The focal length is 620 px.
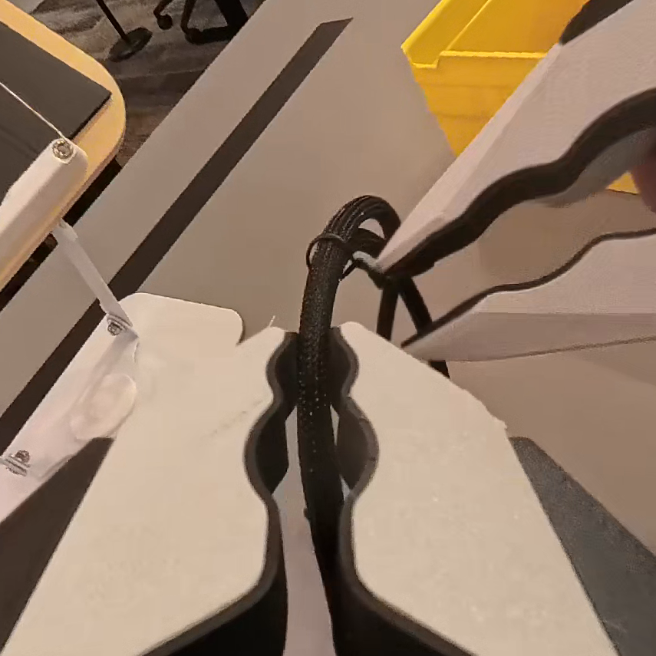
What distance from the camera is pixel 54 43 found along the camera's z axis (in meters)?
0.416

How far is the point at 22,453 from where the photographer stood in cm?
46.0

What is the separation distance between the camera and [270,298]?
1.616ft

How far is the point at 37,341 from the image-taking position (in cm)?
59.5

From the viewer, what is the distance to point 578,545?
2.95 inches

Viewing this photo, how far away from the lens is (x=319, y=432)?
0.425 ft

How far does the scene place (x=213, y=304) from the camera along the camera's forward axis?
518 millimetres
